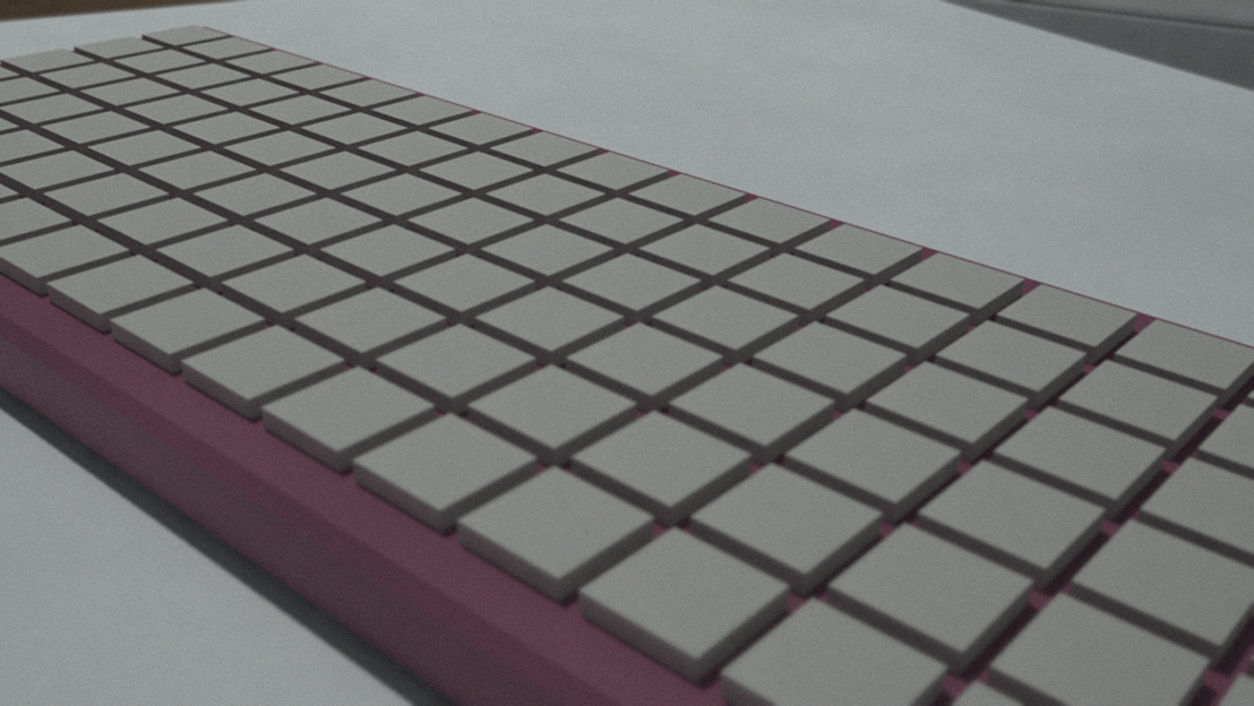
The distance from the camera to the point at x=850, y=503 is 6.1 inches.
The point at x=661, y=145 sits 12.9 inches from the camera.
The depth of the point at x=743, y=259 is 8.7 inches.
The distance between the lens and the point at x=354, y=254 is 8.6 inches.
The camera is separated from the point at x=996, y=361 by 7.4 inches.
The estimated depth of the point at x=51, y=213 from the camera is 9.1 inches.
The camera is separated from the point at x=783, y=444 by 6.7 inches.
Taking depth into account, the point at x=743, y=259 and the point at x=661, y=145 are 4.5 inches apart.
